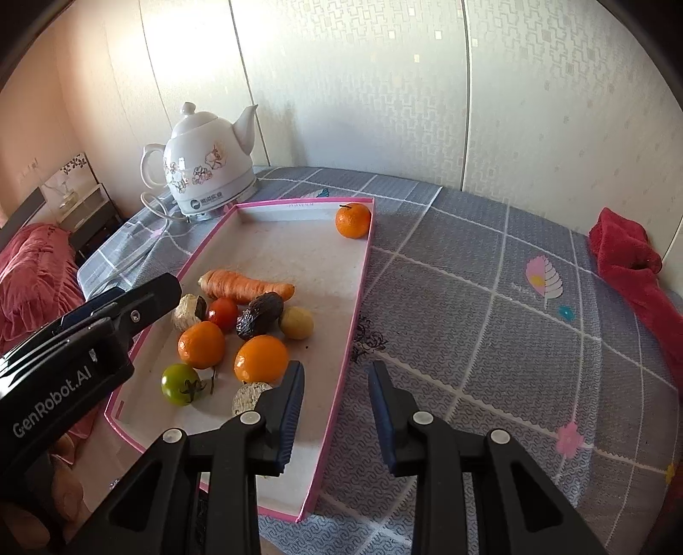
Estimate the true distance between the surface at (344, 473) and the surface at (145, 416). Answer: about 174 millimetres
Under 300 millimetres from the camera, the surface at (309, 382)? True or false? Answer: true
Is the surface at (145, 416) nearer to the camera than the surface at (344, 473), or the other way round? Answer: the surface at (344, 473)
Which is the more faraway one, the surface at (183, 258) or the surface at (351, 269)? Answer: the surface at (183, 258)
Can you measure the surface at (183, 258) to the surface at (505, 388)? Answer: about 377 millimetres
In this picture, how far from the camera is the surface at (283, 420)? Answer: about 76 millimetres
